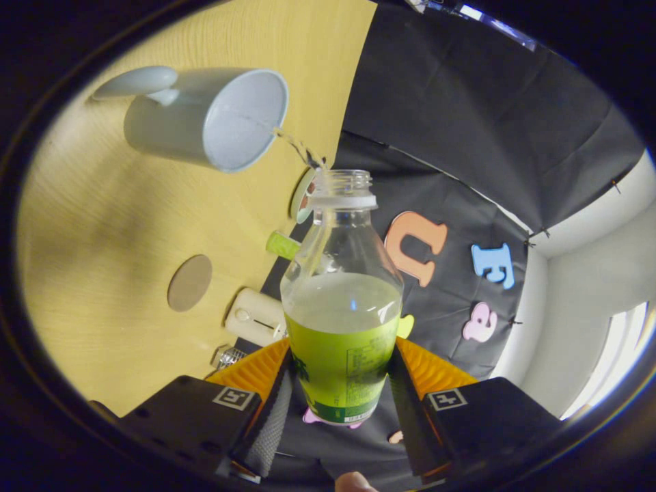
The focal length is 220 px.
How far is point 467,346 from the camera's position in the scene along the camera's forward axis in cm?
79.0

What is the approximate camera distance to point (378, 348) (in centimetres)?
9.2

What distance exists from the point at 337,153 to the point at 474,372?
141.5cm

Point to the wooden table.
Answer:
(107, 225)

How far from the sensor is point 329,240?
0.10 m

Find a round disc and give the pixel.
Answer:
(304, 194)

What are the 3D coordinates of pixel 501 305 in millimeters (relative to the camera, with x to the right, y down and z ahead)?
(939, 372, 873)

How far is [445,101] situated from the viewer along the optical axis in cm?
60.4

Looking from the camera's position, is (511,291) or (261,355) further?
(511,291)

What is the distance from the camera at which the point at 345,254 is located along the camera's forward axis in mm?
94

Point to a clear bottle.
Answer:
[343,300]

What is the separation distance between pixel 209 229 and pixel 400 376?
26.6 cm

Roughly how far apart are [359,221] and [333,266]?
0.084 ft

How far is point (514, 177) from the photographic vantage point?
29.92 inches

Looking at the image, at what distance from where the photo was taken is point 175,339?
9.07 inches

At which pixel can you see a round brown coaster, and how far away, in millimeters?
(190, 281), 239 millimeters

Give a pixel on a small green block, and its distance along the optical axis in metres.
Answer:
(282,244), 0.468 metres

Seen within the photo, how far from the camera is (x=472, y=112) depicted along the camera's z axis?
0.60 metres

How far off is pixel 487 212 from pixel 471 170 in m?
0.29

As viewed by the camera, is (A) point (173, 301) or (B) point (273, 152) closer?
(A) point (173, 301)

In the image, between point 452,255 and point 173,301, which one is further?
point 452,255

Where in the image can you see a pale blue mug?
(208, 119)

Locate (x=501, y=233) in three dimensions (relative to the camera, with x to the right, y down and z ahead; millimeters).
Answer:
(973, -90, 952)
